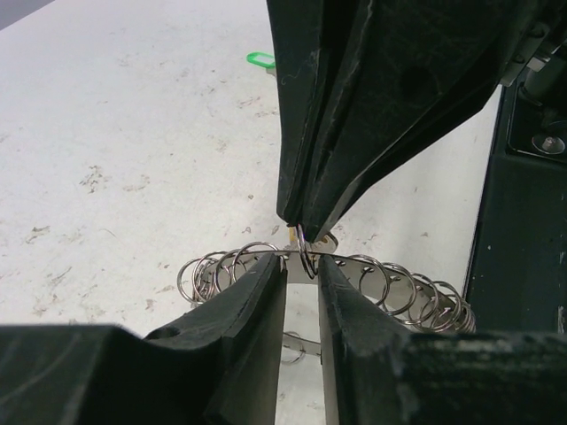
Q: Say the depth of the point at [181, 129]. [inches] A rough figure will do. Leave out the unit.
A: 17
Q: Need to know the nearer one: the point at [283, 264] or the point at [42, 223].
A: point at [283, 264]
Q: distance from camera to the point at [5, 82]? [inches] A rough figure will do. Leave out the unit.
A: 20
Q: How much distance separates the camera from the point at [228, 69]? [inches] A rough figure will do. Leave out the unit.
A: 19
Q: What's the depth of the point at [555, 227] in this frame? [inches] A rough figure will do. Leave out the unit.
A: 12
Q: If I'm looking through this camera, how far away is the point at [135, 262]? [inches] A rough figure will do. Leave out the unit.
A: 13
